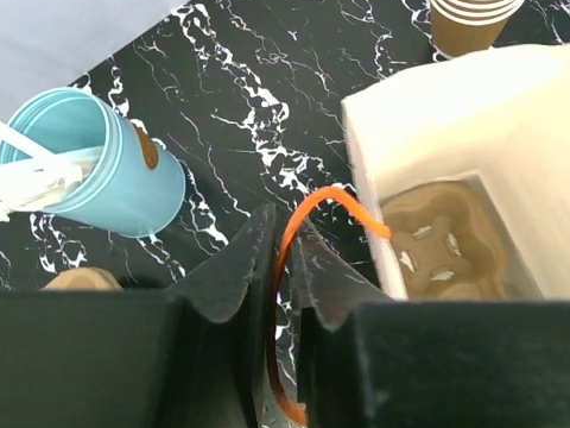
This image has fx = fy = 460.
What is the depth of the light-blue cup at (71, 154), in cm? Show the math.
True span ≈ 17.9 cm
Endpoints: (16, 112), (164, 226)
Apparent span = √((164 - 16)² + (226 - 112)²) = 187 px
Distance = focal length · true span / apparent span = 460 · 17.9 / 187 = 44.0 cm
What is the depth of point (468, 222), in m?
0.372
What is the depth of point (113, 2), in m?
0.532
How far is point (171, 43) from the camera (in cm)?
57.8
